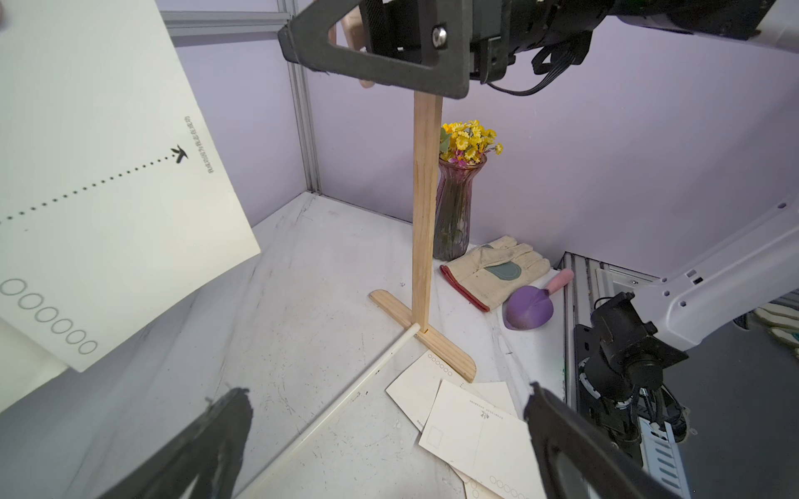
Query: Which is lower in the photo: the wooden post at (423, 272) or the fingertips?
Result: the fingertips
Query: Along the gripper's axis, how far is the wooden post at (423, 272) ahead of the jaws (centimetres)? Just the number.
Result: 29.1
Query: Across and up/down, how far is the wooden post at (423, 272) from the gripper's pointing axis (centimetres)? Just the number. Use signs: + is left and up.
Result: -4.4, -13.4
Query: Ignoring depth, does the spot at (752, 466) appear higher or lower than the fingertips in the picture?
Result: lower
